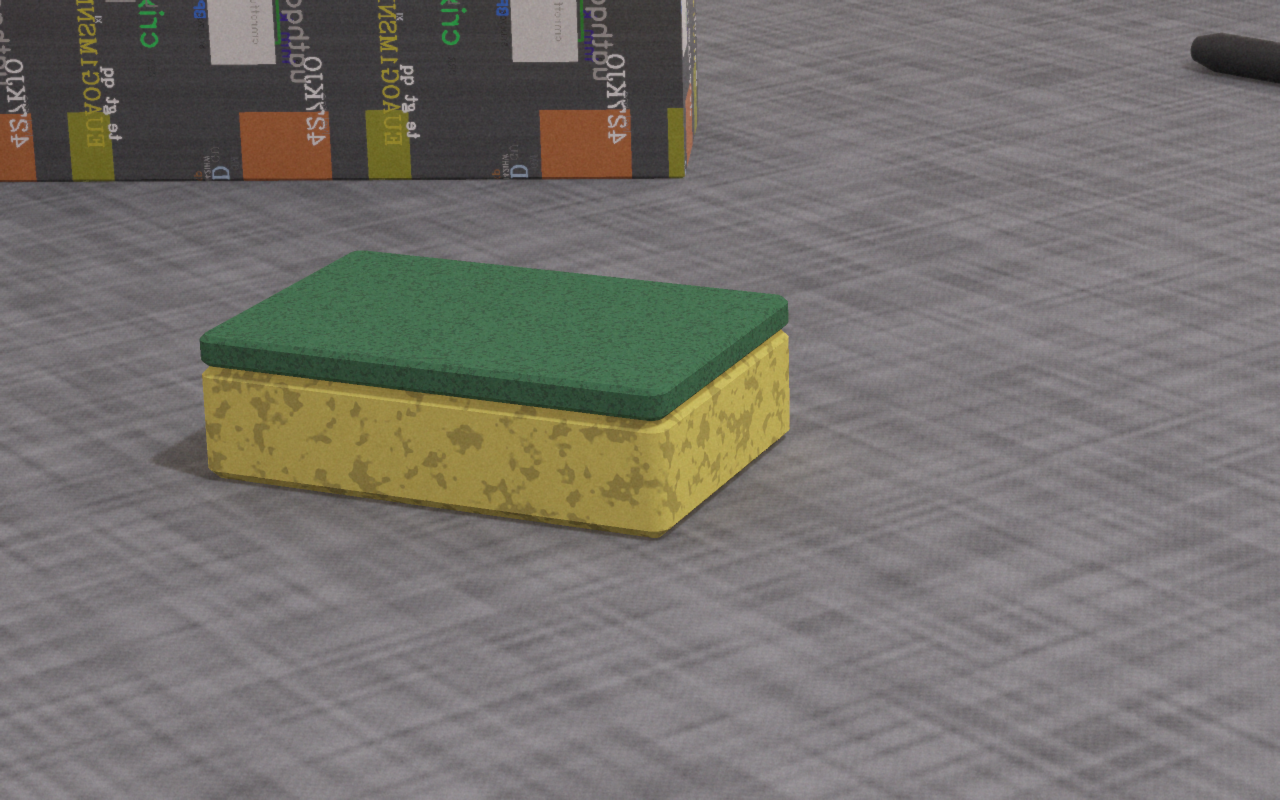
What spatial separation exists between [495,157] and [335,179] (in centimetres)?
4.1

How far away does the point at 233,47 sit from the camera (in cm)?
85.8

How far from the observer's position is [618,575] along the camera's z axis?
0.610m

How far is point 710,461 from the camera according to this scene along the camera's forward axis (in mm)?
640

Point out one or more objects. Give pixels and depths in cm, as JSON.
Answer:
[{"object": "sponge", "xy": [499, 390], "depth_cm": 62.9}]

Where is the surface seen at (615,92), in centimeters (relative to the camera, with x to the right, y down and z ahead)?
(-0.6, -7.6, 85.4)

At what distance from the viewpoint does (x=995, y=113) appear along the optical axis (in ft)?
3.001

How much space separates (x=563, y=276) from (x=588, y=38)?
0.585 feet

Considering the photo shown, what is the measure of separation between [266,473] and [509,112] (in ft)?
0.729

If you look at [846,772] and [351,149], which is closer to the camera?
[846,772]

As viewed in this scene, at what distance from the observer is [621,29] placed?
84.9 centimetres

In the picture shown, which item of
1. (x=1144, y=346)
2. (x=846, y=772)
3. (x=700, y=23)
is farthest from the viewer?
(x=700, y=23)

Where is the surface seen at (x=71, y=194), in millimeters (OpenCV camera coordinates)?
(-141, -51, 862)

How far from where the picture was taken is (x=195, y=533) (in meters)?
0.635

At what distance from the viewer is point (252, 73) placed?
2.820 ft

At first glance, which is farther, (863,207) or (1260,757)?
(863,207)

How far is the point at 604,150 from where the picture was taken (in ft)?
2.819

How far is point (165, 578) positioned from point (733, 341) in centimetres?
11.4
